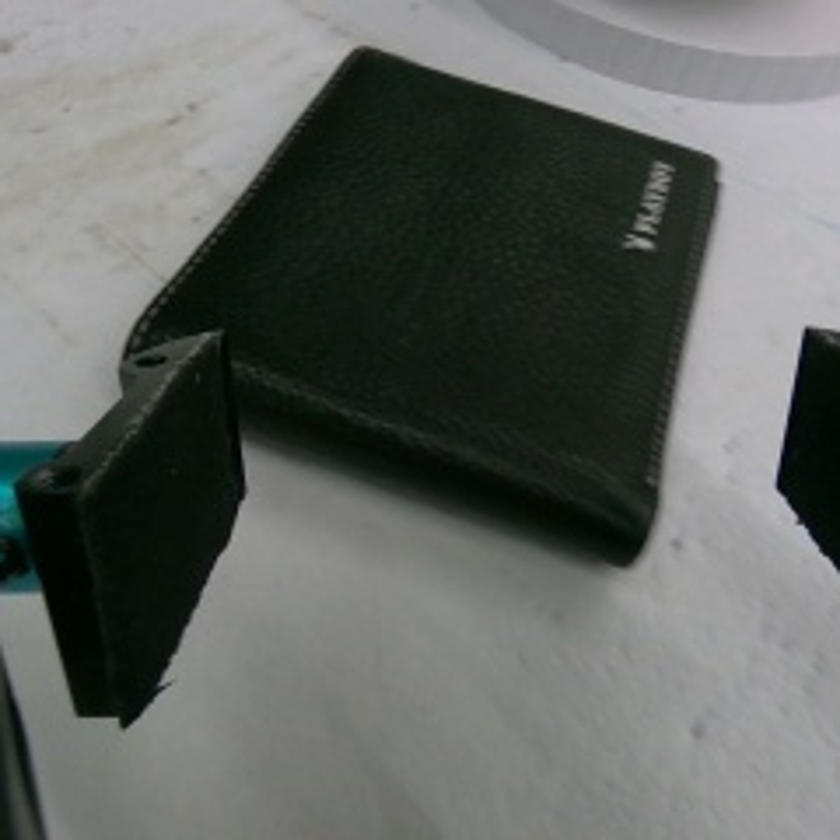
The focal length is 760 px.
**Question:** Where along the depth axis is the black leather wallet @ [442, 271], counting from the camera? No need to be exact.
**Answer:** It's roughly 15 cm from the lens.

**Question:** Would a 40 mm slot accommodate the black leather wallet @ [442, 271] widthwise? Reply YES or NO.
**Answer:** NO.

